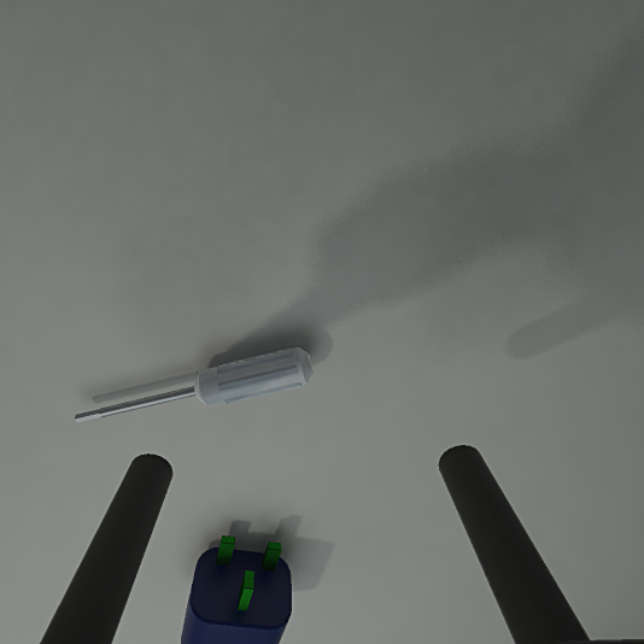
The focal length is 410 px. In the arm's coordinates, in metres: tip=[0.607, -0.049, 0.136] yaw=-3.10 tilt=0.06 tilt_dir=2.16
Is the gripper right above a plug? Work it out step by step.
Plug: pixel (230, 607)
Spot straight below the gripper: (299, 391)
Error right in the image ~ -0.034 m
Error up in the image ~ -0.093 m
Image right, in the arm's axes = (cos(yaw), sin(yaw)) = (cos(-3.10), sin(-3.10)) = (-0.999, -0.042)
Image up, in the arm's axes = (-sin(yaw), cos(yaw)) = (0.042, -0.999)
Move = error right * image right + error up * image up = -0.034 * (-0.999, -0.042) + (-0.093) * (0.042, -0.999) = (0.030, 0.094) m
New position = tip + move = (0.607, -0.049) + (0.030, 0.094) = (0.637, 0.045) m
Length of the move = sqrt(0.030**2 + 0.094**2) = 0.099 m
Lined up (within 0.02 m)? 0.099 >= 0.02, so no
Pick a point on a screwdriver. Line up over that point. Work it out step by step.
Screwdriver: pixel (229, 382)
Spot straight below the gripper: (299, 391)
Error right in the image ~ -0.024 m
Error up in the image ~ 0.015 m
Image right, in the arm's axes = (cos(yaw), sin(yaw)) = (cos(-3.10), sin(-3.10)) = (-0.999, -0.042)
Image up, in the arm's axes = (-sin(yaw), cos(yaw)) = (0.042, -0.999)
Move = error right * image right + error up * image up = -0.024 * (-0.999, -0.042) + 0.015 * (0.042, -0.999) = (0.025, -0.014) m
New position = tip + move = (0.607, -0.049) + (0.025, -0.014) = (0.632, -0.063) m
Length of the move = sqrt(0.025**2 + (-0.014)**2) = 0.029 m
Already lined up (within 0.02 m)? 0.029 >= 0.02, so no
